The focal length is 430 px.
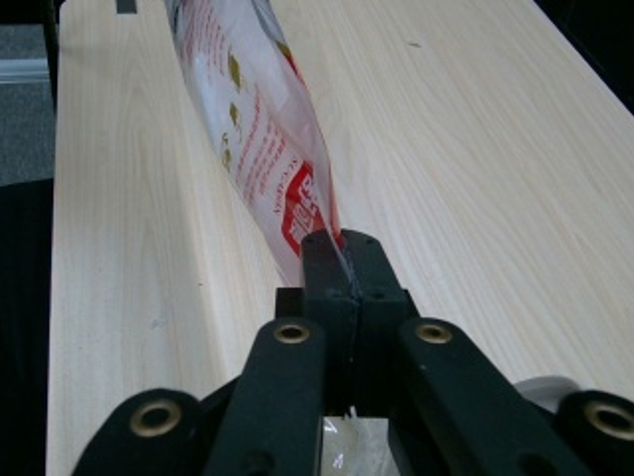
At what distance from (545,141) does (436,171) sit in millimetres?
138

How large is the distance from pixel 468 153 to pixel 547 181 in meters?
0.080

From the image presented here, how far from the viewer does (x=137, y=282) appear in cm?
30.2

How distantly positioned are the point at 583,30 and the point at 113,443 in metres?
1.662

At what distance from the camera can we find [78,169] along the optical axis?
34.2cm

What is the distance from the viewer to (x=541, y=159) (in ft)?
1.433

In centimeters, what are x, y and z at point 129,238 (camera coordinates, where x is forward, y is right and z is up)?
(31.8, -14.2, -0.1)

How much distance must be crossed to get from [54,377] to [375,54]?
0.431 metres

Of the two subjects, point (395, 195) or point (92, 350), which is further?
point (395, 195)

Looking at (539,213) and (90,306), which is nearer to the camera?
(90,306)

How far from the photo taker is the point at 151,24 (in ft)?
1.466

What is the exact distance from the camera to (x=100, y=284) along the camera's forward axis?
29.7 cm

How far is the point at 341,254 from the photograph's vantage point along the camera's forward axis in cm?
10.6

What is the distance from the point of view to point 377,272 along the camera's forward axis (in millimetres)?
93

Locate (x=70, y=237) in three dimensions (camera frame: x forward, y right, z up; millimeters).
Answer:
(311, -184, 1)

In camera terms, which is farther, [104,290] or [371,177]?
[371,177]

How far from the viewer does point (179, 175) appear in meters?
0.355

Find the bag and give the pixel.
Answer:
(262,127)
